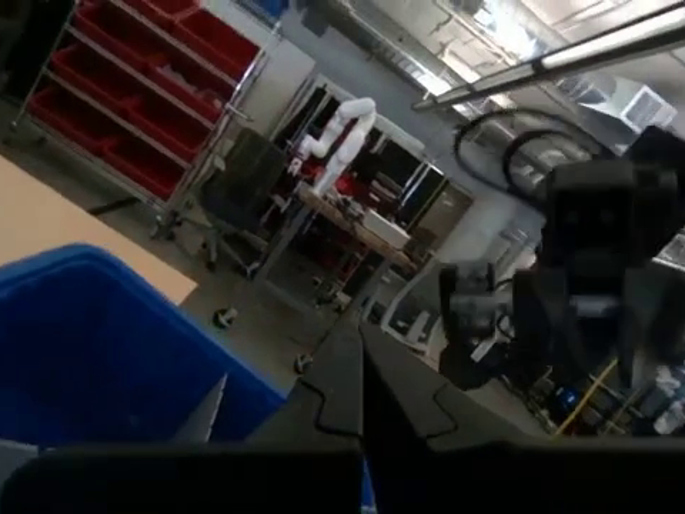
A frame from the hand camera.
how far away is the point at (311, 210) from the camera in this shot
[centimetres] 265.9 centimetres
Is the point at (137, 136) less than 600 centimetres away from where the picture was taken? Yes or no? Yes
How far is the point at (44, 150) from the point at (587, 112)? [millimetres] 4178 millimetres
